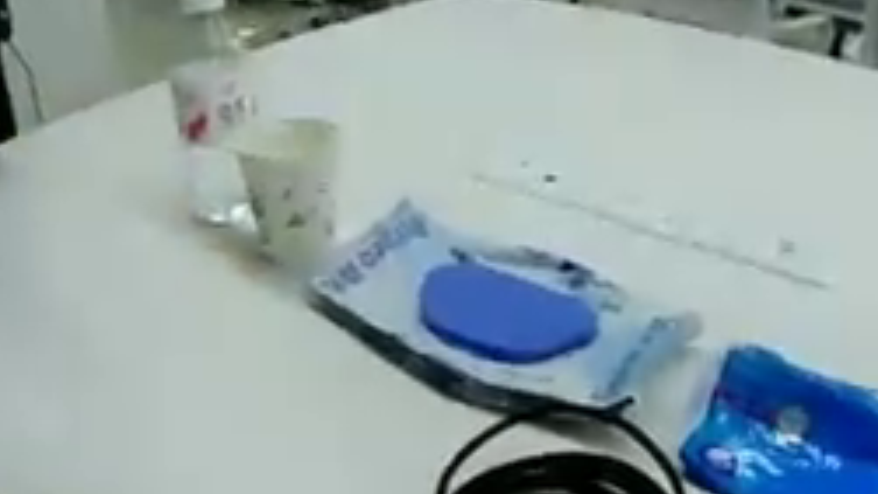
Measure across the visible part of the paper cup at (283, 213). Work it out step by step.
True size ≈ 10.0 cm
Endpoints: (283, 120), (283, 264)
Apparent size = 264 - 120 = 144 px
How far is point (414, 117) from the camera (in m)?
0.73
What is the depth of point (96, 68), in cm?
210.4
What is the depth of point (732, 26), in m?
1.92
